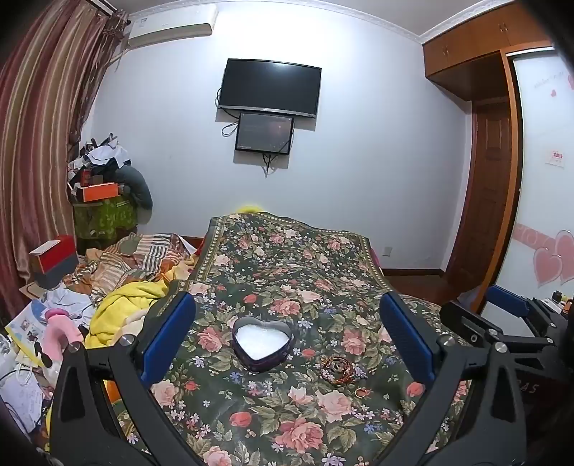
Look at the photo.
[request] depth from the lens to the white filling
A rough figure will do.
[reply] The camera is 0.3 m from the white filling.
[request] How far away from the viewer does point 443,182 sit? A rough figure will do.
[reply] The camera is 1.8 m from point 443,182.
